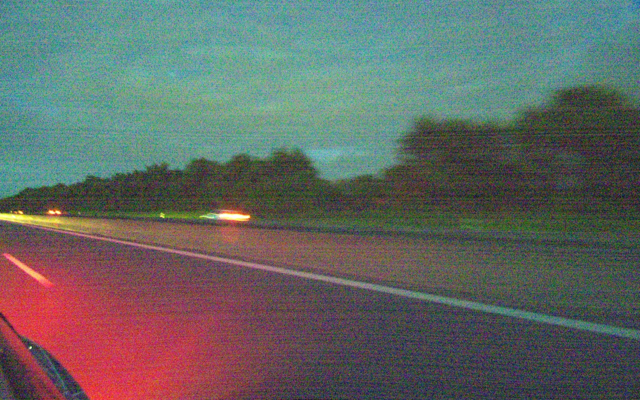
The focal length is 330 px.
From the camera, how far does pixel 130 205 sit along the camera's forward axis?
76.1 meters

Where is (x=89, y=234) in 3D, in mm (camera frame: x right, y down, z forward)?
(-12413, 1898, 18276)

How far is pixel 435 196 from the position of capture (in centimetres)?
3114

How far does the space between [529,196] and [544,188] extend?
3.54 ft

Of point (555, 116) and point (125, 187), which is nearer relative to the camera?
point (555, 116)

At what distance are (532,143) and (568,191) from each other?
429 centimetres

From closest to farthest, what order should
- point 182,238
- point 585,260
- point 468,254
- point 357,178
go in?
point 585,260 < point 468,254 < point 182,238 < point 357,178

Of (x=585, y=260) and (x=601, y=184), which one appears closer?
(x=585, y=260)

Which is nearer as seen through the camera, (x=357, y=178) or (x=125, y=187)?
(x=357, y=178)

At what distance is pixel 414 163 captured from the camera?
30.7 m

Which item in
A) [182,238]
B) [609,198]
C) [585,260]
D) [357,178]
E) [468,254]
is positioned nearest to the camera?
[585,260]

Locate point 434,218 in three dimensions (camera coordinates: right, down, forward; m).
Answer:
(10.63, 1.68, 29.71)

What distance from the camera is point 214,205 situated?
54.4 meters

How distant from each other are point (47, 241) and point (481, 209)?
29159 mm

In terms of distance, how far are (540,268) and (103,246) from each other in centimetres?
1346

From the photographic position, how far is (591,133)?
22.4 m

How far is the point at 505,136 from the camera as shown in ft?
84.6

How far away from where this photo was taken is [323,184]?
39229 millimetres

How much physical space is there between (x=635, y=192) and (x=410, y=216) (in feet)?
50.3

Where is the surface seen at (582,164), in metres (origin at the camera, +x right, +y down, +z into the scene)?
(20.04, -2.48, 24.90)

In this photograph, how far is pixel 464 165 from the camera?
28509mm

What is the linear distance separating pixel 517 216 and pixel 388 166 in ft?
40.8

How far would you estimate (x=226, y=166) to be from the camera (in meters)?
48.5
